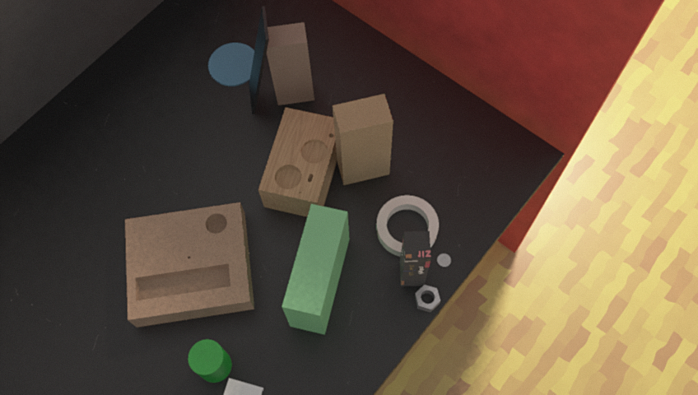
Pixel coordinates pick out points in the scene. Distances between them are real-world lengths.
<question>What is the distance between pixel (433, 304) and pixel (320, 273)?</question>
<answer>About 21.7 cm.</answer>
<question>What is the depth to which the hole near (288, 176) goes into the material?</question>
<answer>About 1.5 cm.</answer>
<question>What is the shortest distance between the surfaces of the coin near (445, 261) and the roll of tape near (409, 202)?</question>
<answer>About 2.1 cm.</answer>
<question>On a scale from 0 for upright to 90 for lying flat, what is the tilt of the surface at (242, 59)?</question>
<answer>About 90°.</answer>
